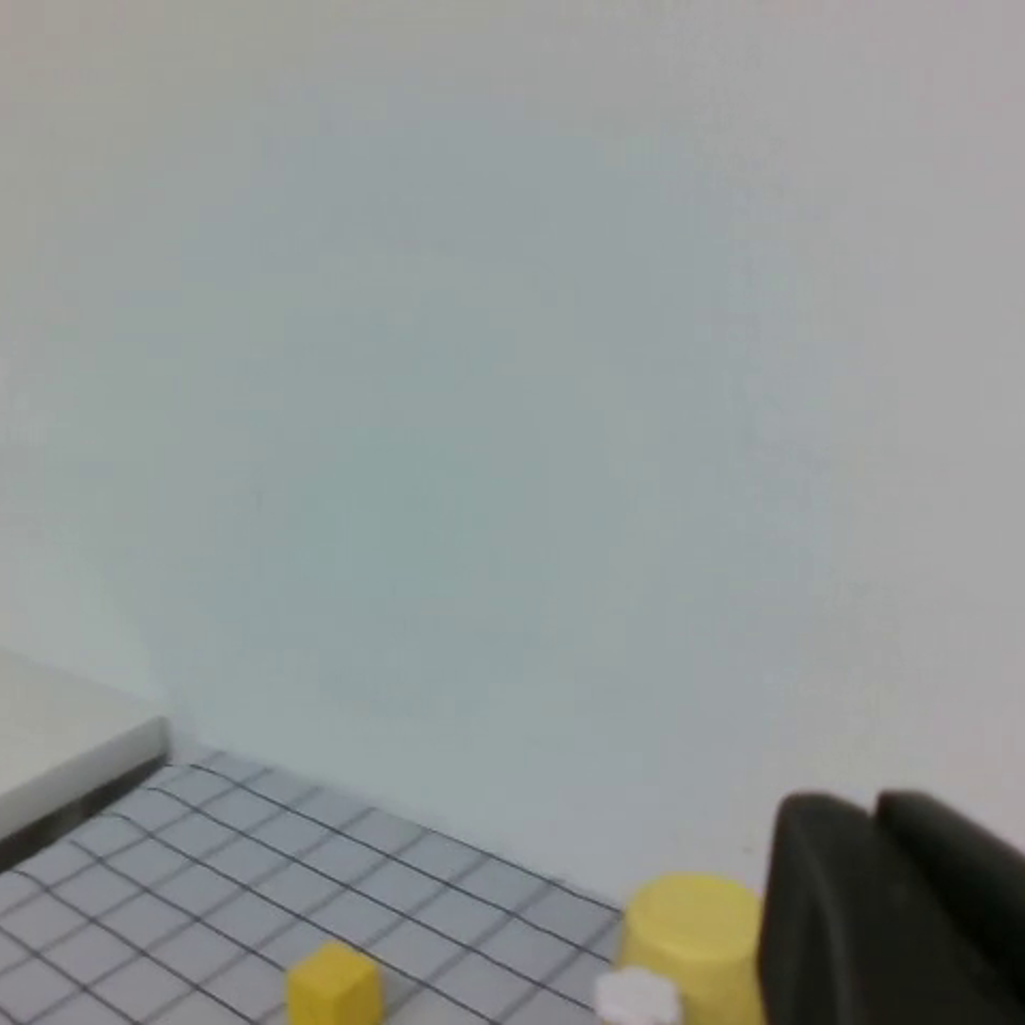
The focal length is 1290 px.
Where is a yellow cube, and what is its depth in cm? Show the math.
Position in the image: (336, 983)
Opposite edges: (287, 984), (379, 984)
Apparent size = 379 − 287 = 92 px
Actual size ≈ 4.3 cm
Distance = focal length × actual size / apparent size = 1290 × 4.3 / 92 = 60.3 cm
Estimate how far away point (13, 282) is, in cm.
87.1
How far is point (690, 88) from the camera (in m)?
0.540
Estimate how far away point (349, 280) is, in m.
0.689
